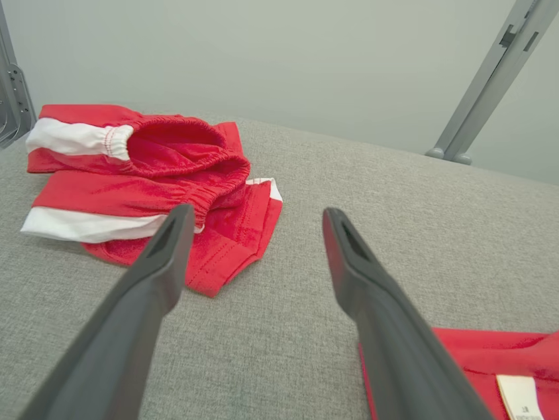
the spot at (102, 85) depth estimate - 65.3 cm.
the spot at (205, 20)–the spot at (265, 137) distance - 35.6 cm.
the spot at (311, 213) camera depth - 27.7 cm.
the spot at (205, 20) depth - 57.3 cm.
point-to-point distance the spot at (297, 66)–the spot at (311, 213) - 44.5 cm.
